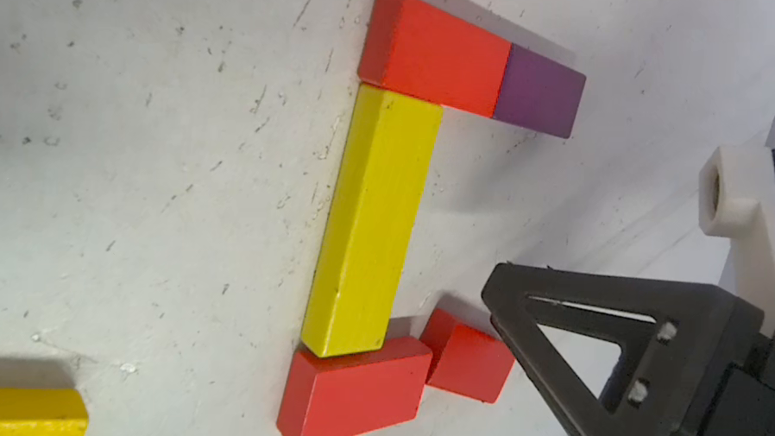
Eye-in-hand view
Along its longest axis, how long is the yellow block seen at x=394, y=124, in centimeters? 8.8
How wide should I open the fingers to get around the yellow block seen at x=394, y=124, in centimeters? 3.1
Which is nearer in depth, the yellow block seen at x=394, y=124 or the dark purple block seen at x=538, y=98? yellow block
